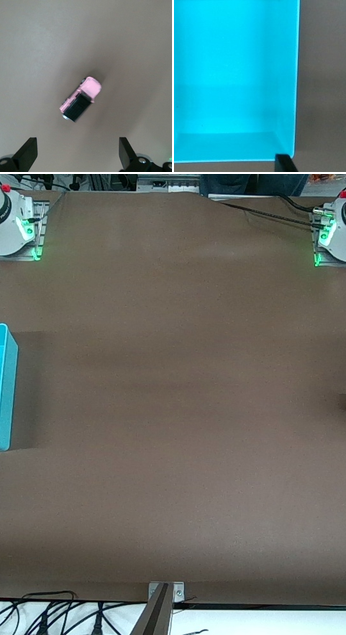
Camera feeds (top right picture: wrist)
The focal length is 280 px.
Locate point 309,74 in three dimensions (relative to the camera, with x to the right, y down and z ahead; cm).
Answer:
(10.1, -2.5, 60.5)

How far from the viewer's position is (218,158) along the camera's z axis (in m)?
0.516

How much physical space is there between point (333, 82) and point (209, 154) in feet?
0.971

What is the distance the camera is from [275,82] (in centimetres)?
59.4

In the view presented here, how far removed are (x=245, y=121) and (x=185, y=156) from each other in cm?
15.0

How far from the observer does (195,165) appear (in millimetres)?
619

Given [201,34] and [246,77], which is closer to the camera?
[201,34]

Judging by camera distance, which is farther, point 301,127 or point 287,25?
point 301,127

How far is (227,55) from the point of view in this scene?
563mm

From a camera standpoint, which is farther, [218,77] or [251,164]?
[251,164]

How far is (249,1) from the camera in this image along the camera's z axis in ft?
1.783

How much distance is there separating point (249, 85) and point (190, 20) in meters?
0.181

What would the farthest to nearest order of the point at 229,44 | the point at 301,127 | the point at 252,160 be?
the point at 301,127 > the point at 229,44 > the point at 252,160

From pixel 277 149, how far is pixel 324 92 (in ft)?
0.529

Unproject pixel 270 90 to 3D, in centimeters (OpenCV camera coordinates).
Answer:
(2.1, 0.8, 59.6)

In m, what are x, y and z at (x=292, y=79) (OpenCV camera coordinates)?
(0.058, -0.013, 0.533)

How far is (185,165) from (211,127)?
10.9 cm

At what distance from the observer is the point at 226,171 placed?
0.632 meters

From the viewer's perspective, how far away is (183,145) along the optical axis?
54.4 cm

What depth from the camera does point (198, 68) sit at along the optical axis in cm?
55.9

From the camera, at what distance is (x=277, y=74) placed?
1.935ft

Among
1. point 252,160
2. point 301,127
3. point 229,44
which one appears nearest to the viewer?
point 252,160

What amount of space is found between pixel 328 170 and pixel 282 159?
0.560 metres
